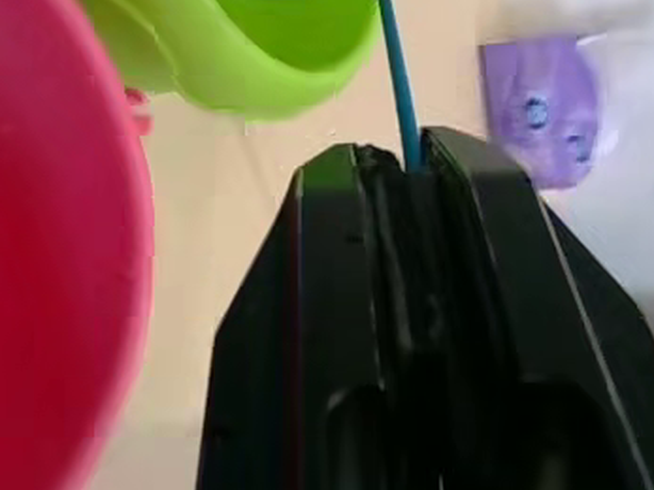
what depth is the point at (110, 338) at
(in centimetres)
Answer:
~14 centimetres
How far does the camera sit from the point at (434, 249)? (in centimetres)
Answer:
~7 centimetres
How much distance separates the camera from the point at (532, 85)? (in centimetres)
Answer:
~60 centimetres
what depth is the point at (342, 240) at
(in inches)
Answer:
~3 inches
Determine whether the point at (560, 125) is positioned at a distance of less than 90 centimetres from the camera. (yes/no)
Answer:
Yes
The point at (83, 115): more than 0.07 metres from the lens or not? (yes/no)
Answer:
Yes
